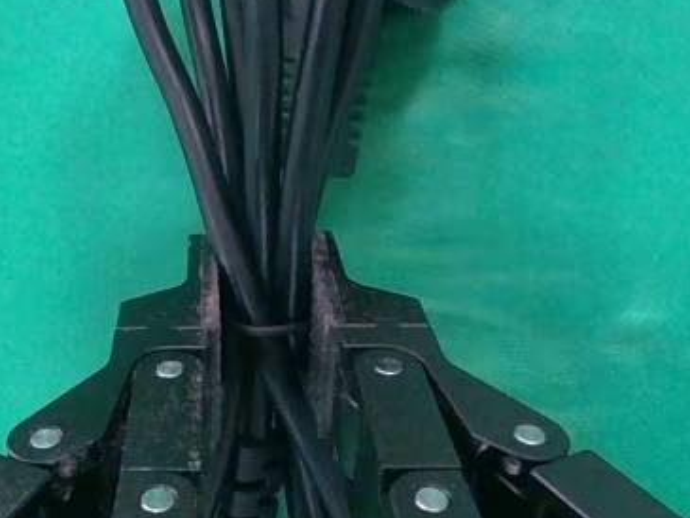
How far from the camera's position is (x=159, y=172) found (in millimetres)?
178

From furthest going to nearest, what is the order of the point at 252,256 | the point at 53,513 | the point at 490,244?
the point at 490,244
the point at 252,256
the point at 53,513

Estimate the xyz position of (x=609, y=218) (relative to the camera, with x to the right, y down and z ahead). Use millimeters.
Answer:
(49, -8, 164)

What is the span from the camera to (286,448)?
15.3 cm

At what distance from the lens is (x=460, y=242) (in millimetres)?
169

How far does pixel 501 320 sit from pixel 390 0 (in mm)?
67

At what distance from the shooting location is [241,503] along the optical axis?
6.08 inches

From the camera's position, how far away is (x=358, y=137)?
0.557 ft

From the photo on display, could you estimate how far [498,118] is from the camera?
0.544 ft

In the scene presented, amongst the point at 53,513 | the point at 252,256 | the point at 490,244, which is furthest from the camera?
the point at 490,244

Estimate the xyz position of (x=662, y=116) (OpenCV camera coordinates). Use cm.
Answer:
(5.7, -2.6, 16.1)

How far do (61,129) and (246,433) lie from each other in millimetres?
83

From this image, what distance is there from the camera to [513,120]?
0.165 m

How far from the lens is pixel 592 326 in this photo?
167 mm

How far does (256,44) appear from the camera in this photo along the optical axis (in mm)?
134

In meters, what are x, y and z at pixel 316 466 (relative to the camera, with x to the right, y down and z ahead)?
(-0.006, 0.037, 0.147)

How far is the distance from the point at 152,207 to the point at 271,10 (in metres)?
0.063

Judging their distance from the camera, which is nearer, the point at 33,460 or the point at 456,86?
the point at 33,460

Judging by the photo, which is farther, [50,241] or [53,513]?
[50,241]

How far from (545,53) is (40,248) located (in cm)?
11.6

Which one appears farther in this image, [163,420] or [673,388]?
[673,388]
